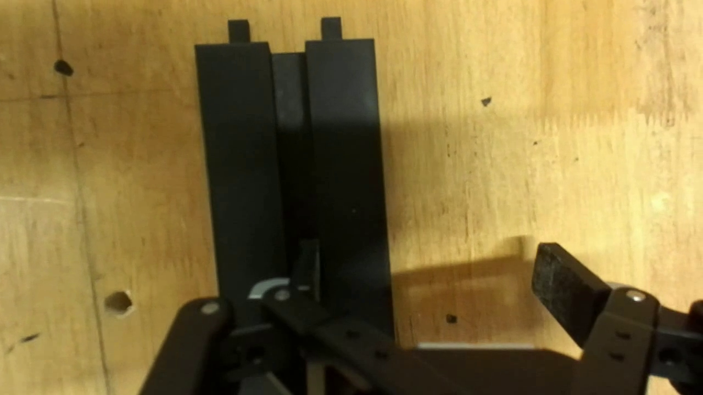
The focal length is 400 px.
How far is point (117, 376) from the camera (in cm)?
15.7
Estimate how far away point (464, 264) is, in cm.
17.1
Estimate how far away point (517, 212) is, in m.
0.172
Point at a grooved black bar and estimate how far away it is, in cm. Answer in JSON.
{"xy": [355, 281], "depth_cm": 15.5}
